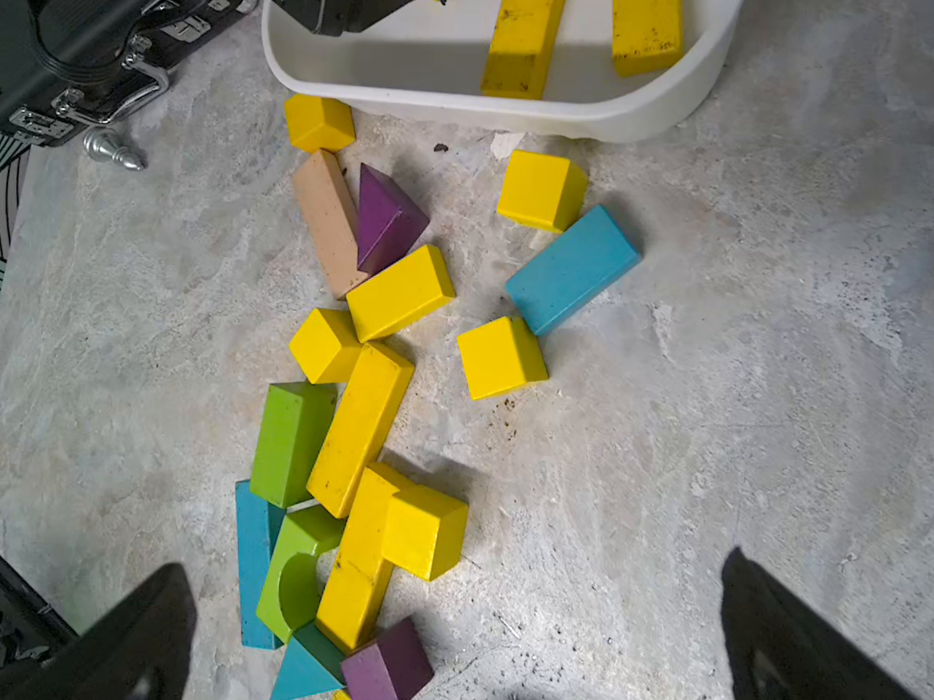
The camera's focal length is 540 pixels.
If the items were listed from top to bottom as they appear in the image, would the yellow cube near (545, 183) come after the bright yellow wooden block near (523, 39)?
yes

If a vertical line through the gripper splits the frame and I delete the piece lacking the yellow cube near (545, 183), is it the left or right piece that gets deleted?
left

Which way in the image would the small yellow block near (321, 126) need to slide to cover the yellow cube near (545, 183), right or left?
right

